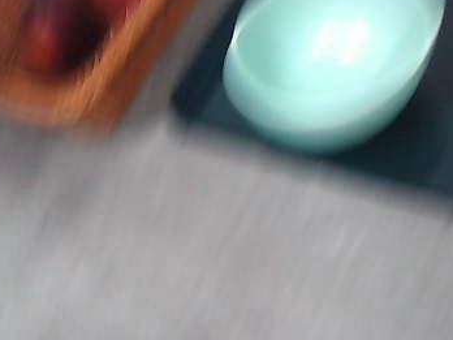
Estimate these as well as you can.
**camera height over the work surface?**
The lens's height over the work surface is 31.1 cm.

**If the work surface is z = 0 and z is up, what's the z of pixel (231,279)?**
Relative to the work surface, the height of pixel (231,279) is 0.0 cm.

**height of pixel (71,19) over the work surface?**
Relative to the work surface, the height of pixel (71,19) is 4.6 cm.

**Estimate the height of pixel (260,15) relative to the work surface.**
Pixel (260,15) is 5.4 cm above the work surface.

